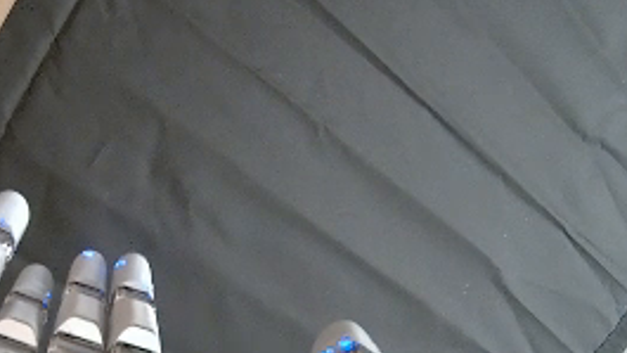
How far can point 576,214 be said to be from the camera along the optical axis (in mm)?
770

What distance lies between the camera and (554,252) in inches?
29.97

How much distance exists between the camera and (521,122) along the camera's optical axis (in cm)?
73.3

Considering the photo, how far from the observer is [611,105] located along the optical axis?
2.552ft

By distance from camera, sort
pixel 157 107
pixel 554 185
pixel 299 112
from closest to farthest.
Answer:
pixel 157 107
pixel 299 112
pixel 554 185

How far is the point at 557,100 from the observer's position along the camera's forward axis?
29.51 inches

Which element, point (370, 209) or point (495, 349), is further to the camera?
point (495, 349)

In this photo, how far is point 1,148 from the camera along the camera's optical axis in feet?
1.631

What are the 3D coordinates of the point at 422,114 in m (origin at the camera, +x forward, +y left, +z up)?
(0.683, -0.111, 0.058)

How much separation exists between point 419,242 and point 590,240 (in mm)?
226

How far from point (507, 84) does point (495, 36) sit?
5.1cm

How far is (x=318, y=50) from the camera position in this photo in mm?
632

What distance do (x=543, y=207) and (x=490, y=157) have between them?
93mm

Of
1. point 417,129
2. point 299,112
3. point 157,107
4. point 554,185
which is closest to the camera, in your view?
point 157,107

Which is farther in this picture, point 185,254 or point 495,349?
point 495,349

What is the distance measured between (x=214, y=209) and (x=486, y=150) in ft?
1.075

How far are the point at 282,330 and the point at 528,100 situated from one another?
37.3 centimetres

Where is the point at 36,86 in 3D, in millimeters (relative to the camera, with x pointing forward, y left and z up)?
(512, 281, 90)

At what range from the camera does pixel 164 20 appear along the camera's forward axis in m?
0.564

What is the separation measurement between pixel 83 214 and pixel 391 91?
1.197 feet

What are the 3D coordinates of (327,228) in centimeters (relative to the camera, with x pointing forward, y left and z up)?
(64.2, -1.1, -5.7)

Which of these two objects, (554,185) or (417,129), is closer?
(417,129)

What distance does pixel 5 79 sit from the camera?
1.639 feet
